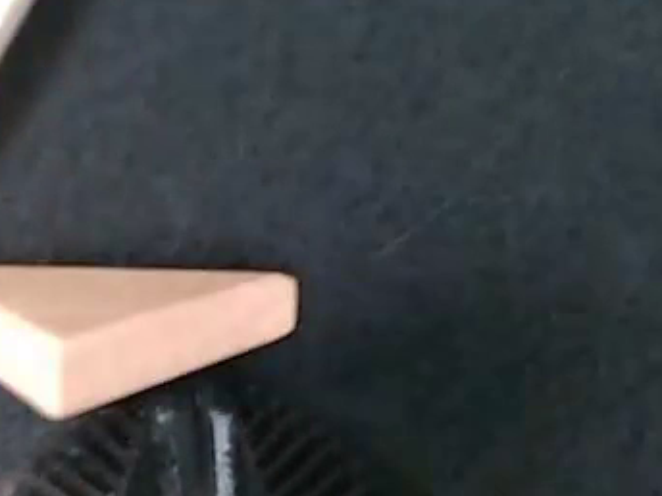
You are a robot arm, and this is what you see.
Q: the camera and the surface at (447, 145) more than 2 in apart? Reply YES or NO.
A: YES
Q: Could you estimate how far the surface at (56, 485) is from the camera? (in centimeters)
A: That's 9.9 cm.
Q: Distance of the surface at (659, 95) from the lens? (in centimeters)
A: Maybe 10.1 cm.
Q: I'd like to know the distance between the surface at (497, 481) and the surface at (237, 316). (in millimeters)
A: That's roughly 47 mm.
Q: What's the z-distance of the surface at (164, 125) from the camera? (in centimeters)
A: The camera is 9.9 cm from the surface at (164, 125).
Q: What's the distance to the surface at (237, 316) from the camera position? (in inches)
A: Depth: 4.0 in.
